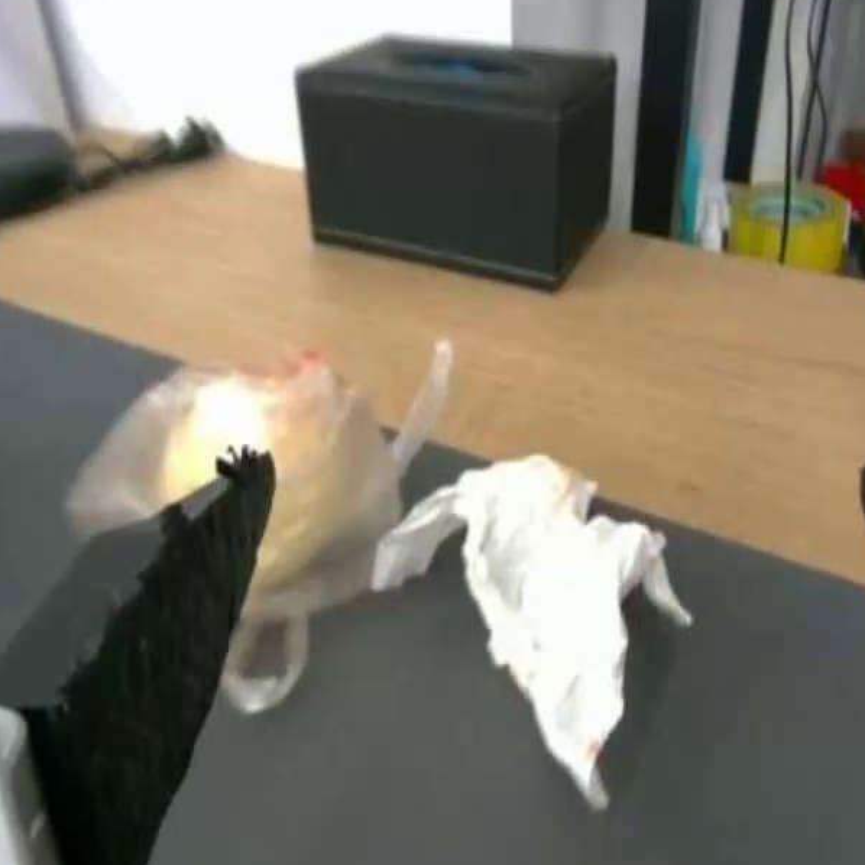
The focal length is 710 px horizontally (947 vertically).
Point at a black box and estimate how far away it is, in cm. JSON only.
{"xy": [450, 155], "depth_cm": 46.3}
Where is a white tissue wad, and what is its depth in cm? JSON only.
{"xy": [551, 570], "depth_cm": 24.0}
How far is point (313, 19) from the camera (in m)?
0.616
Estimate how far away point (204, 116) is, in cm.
71.2
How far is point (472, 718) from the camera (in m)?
0.237
